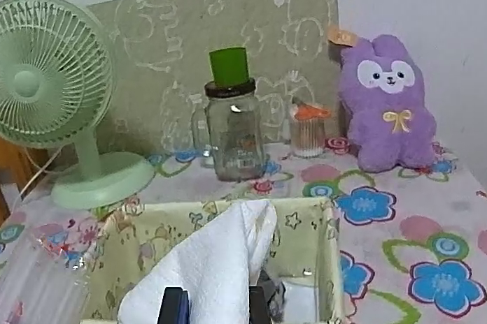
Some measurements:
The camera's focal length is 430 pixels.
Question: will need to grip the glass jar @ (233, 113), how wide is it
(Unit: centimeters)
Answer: Somewhere near 7.3 cm.

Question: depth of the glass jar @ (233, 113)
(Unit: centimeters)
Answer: Its depth is about 58.5 cm.

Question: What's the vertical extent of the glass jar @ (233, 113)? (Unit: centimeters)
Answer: It's 13.5 cm tall.

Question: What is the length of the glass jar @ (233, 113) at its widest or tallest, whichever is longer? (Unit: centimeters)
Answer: I'd say 13.9 cm.

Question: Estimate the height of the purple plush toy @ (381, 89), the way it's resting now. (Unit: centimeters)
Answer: Its top is 15.2 cm up.

